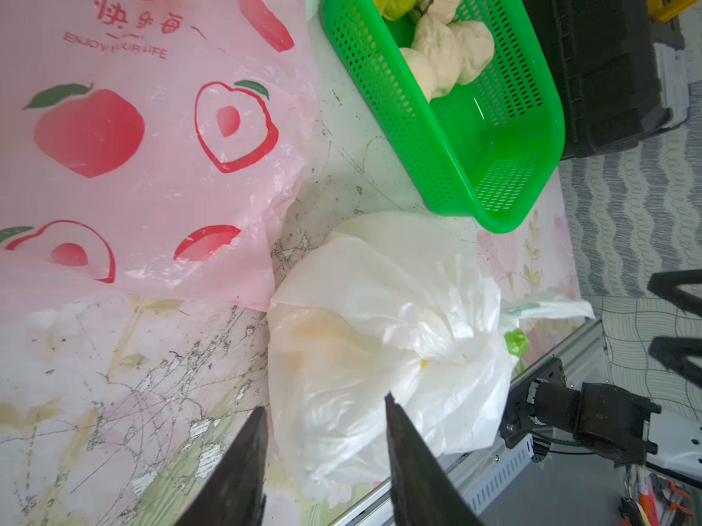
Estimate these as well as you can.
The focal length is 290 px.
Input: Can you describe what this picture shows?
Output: A dark two-fingered gripper reaches toward a crumpled white plastic bag on a worn floral surface, beside a pink bag with red fruit designs and a green basket holding pale rounded items.
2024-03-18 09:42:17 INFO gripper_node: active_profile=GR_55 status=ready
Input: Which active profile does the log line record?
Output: GR_55
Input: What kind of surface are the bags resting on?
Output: A worn, pale floral-patterned tabletop
Input: Would you say the surface at 473,178 or the green basket at 414,136 is farther from the camera? Format: JSON
Output: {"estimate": "surface at 473,178"}
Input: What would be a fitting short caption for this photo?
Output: Robot gripper above a tabletop with bags
